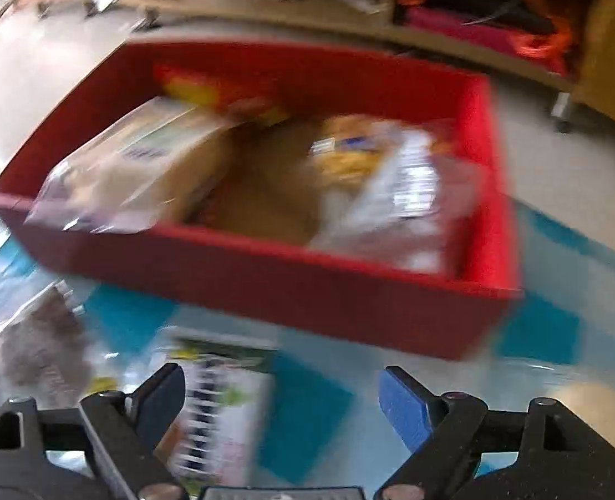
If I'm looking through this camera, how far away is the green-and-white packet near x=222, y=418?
Relative to the camera, the green-and-white packet near x=222, y=418 sits at a depth of 6.9 inches.

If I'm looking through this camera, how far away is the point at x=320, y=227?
Relative to the camera, the point at x=320, y=227 sits at a depth of 10.2 inches.

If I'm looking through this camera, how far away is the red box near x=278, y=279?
Relative to the camera, the red box near x=278, y=279 sits at a depth of 7.2 inches.

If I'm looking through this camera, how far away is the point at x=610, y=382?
Relative to the camera, the point at x=610, y=382 sits at a depth of 7.8 inches.

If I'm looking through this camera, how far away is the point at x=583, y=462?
Relative to the camera, the point at x=583, y=462 sits at a depth of 2.2 inches.

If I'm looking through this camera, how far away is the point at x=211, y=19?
Relative to the camera, the point at x=211, y=19 sits at a depth of 40.6 inches.

